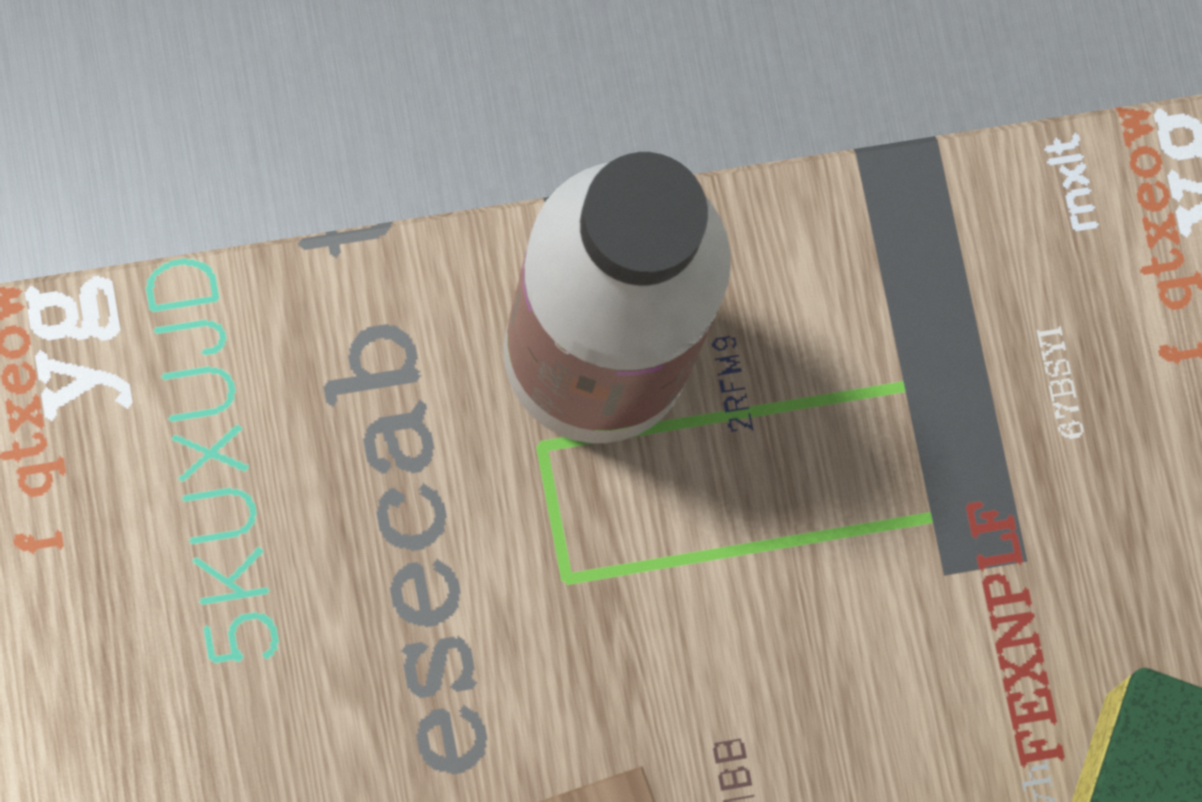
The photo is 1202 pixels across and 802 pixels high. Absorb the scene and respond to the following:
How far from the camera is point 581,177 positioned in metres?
1.039

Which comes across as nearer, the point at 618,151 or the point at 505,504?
the point at 505,504

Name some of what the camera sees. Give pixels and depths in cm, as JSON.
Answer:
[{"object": "bottle", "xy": [615, 298], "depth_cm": 101.8}]

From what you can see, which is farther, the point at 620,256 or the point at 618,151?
the point at 618,151

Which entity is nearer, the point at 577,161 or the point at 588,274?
the point at 588,274

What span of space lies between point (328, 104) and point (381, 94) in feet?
0.089

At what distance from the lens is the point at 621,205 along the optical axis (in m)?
1.000

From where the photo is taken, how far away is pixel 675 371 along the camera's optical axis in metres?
1.068

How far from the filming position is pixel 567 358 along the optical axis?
1.053 meters

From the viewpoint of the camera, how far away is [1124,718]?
1.084 meters

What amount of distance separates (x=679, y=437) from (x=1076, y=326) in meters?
0.115

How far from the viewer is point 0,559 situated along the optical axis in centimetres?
110.6

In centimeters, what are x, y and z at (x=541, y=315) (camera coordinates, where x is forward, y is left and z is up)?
(104.3, 1.5, 2.2)

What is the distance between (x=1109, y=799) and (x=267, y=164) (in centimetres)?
105.0

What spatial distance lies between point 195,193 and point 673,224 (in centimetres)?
107.8

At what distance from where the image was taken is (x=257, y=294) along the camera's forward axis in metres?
1.129

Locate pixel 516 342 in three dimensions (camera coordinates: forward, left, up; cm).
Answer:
(109.3, 2.2, 1.5)

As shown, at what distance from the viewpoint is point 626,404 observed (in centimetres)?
108.5
